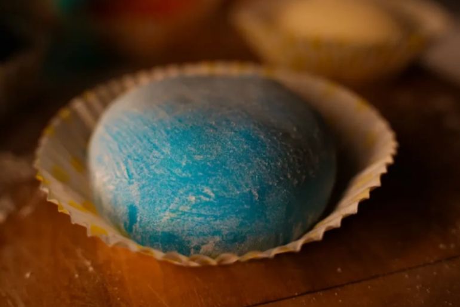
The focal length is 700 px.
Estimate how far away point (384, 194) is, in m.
0.157
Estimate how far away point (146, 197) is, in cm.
13.4
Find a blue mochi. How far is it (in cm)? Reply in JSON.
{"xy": [212, 165], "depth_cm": 13.2}
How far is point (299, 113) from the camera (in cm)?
14.7
